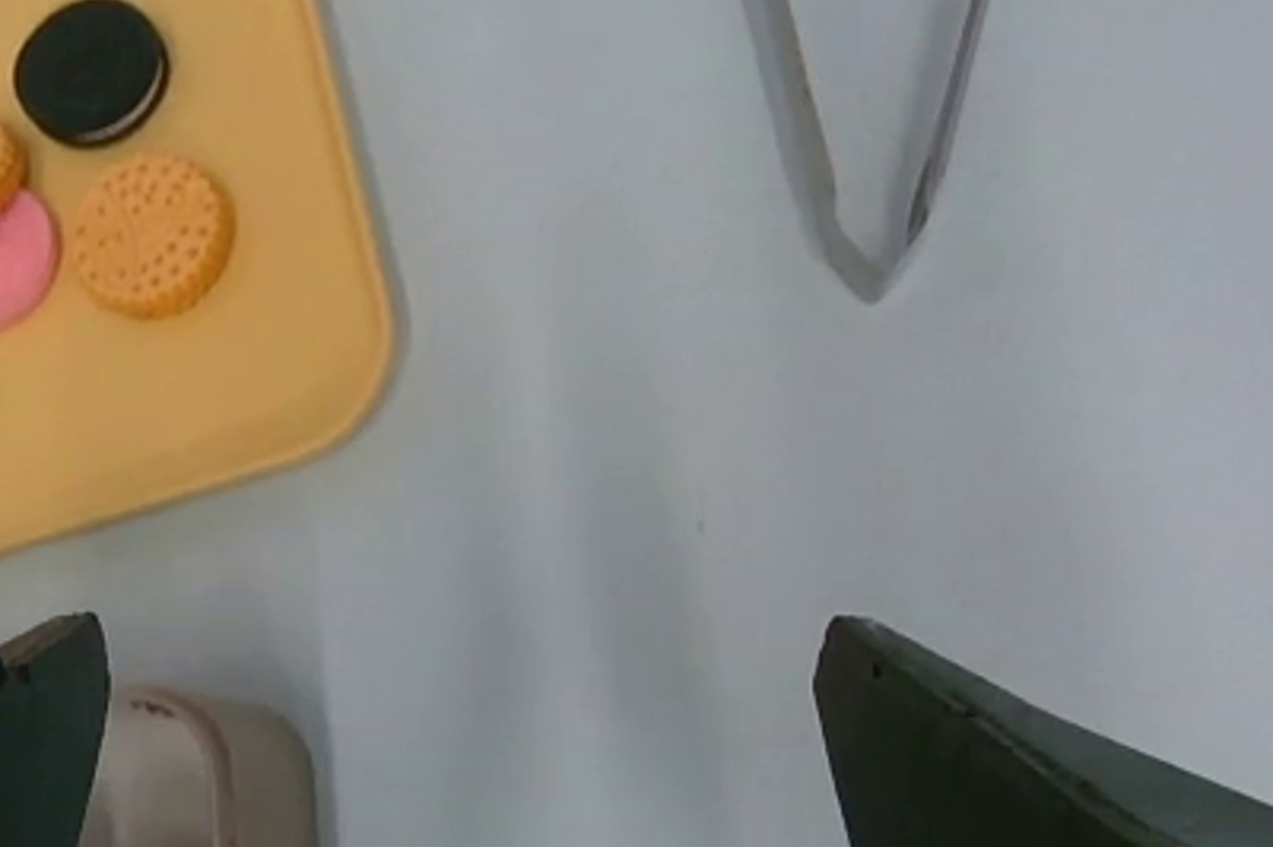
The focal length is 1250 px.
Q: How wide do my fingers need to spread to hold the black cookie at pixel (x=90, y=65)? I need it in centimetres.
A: 4.5 centimetres
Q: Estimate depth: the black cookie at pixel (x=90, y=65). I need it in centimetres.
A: 36.1 centimetres
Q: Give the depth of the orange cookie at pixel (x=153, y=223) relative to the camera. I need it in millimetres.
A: 343 millimetres
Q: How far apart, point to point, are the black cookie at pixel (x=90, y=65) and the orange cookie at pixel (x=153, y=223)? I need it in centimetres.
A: 5.8 centimetres
